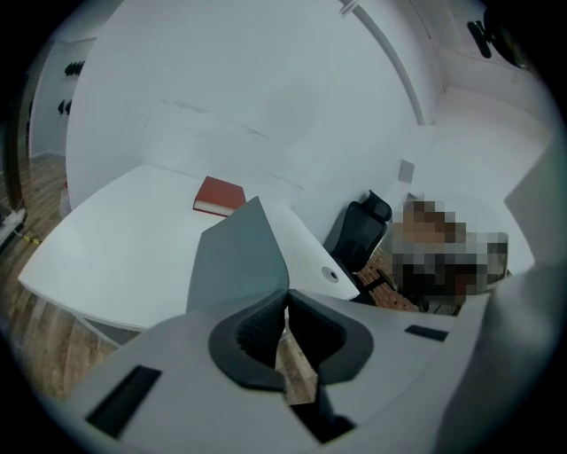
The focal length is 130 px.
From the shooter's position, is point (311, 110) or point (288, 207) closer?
point (311, 110)

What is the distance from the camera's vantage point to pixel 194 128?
0.41 m

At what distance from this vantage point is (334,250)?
1.04 metres

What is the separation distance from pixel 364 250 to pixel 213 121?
1364 millimetres

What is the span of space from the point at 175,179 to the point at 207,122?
263 mm

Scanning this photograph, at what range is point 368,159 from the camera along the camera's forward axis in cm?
82.3

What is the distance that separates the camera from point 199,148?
1.536 ft

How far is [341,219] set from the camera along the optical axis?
3.509 feet

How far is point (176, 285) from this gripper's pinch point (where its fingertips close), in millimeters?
191

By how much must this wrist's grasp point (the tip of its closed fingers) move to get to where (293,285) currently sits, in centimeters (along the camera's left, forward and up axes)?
(-1.6, 18.1, -8.4)

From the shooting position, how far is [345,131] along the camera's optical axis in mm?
649

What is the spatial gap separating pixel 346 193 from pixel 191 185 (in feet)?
3.15

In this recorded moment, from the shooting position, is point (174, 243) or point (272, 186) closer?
point (174, 243)

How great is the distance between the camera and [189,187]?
432 millimetres

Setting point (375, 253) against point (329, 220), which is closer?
point (329, 220)

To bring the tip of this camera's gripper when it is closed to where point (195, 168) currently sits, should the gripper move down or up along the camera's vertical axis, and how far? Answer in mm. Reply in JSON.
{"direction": "up", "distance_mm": 303}

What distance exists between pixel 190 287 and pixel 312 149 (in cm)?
75.6

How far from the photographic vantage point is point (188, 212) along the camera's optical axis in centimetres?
32.3

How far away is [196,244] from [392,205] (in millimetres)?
1672

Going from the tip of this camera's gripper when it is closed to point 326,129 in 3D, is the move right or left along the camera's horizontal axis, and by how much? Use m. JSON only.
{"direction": "right", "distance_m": 0.223}

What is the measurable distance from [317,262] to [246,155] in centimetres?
54.0

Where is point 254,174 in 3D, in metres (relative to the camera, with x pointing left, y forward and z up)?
(0.140, 0.627, 0.251)

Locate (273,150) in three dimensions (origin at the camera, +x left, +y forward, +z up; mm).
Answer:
(48, 591, 359)

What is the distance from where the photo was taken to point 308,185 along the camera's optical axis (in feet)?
2.55

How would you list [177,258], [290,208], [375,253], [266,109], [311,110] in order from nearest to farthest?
[177,258] < [266,109] < [311,110] < [290,208] < [375,253]

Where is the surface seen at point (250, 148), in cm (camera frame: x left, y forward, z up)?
(14.9, 55.0, 34.8)

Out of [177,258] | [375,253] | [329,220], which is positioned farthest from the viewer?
[375,253]
